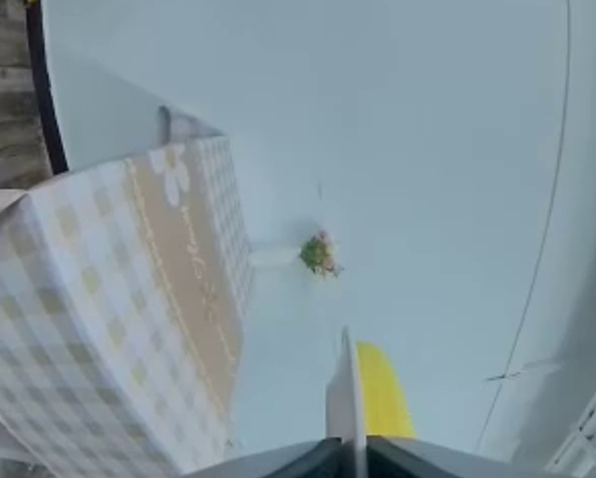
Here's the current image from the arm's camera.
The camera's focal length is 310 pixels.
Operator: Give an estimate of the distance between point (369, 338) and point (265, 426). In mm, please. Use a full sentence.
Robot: Going straight from point (369, 338) to point (265, 426) covers 879mm.
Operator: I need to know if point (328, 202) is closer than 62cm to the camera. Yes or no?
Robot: No.
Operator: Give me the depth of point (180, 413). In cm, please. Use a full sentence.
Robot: The estimated depth of point (180, 413) from the camera is 46.5cm.
